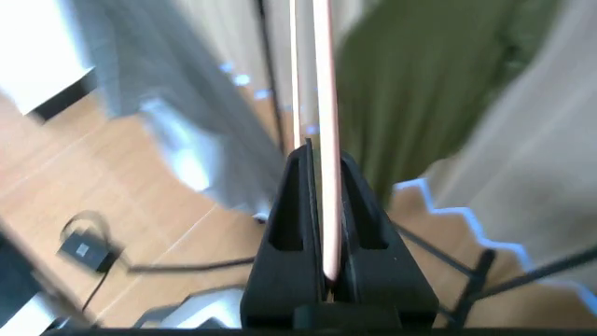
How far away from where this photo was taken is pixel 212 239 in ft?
3.937

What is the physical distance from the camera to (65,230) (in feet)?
4.238

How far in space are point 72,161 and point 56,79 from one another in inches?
21.14

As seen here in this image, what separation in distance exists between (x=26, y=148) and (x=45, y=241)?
57.2 centimetres

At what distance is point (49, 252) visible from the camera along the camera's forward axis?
124.6 cm

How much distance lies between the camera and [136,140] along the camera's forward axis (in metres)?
1.458

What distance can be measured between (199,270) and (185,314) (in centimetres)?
33.3

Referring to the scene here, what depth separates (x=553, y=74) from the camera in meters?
0.537

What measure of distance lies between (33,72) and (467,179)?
206.1cm

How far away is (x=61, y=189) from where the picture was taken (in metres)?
1.386

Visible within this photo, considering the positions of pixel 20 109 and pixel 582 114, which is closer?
pixel 582 114

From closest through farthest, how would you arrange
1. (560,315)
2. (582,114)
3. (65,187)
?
(582,114) → (560,315) → (65,187)

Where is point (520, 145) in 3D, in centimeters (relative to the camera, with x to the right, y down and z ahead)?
(52.4, -5.6, 70.8)

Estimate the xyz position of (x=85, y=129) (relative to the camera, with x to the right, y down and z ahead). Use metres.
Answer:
(-1.083, -0.202, 1.530)

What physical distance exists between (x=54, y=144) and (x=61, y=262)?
2.117 ft

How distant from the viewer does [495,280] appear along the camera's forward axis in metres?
0.997

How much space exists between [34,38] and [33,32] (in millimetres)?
31

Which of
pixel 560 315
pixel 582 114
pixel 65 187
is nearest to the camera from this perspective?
pixel 582 114

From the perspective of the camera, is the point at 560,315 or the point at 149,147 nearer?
the point at 560,315

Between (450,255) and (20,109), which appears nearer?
(450,255)

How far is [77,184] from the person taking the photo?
1.389 metres

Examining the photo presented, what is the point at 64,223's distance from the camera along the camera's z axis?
1303 millimetres

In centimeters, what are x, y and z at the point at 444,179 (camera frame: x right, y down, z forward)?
(48.3, 3.5, 99.5)
